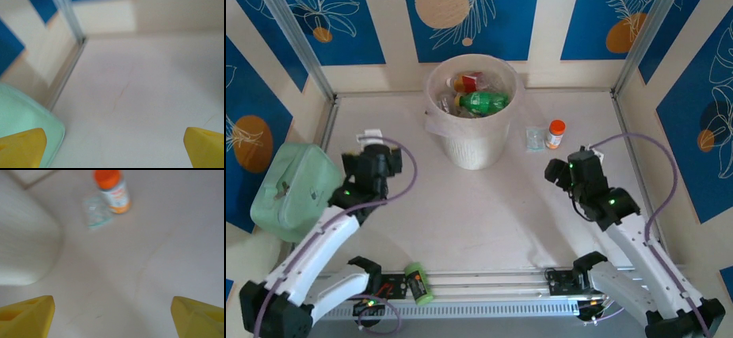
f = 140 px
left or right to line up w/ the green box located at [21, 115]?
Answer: left
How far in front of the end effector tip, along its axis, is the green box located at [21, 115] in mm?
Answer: around 105 mm
